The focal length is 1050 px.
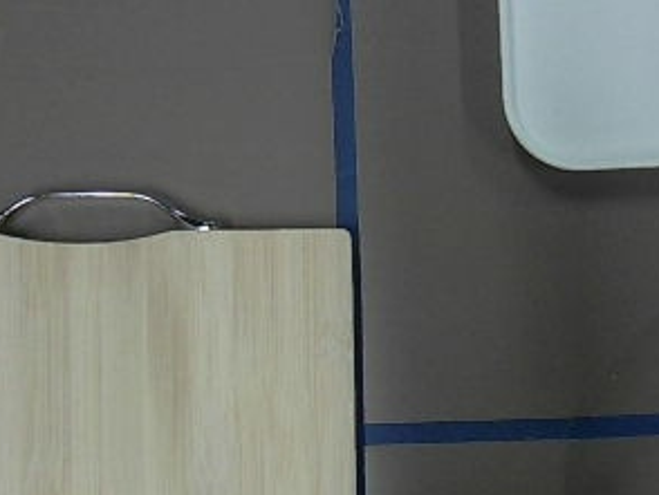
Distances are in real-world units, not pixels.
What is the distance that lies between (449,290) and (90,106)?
0.181 m

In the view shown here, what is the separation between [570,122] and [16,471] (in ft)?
0.961

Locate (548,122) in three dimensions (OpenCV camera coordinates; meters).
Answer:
(0.098, -0.056, 0.473)

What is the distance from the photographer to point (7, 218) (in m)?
0.488

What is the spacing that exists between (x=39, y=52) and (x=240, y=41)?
9.0 cm

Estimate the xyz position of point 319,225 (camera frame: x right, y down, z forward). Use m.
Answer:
(-0.004, -0.010, 0.481)

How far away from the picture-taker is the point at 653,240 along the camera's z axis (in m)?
0.471

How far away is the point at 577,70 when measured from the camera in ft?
1.552

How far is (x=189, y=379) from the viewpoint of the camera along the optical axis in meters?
0.470

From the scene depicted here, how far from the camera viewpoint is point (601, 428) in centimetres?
46.8

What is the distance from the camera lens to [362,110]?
0.481m

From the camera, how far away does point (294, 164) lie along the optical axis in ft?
1.582

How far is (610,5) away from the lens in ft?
1.552

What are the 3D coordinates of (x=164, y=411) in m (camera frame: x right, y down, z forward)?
(-0.073, 0.073, 0.470)

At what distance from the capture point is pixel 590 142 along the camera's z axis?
471mm

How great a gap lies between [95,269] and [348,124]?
131 mm

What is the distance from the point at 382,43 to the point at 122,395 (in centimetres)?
19.6

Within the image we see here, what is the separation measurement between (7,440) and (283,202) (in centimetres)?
16.3
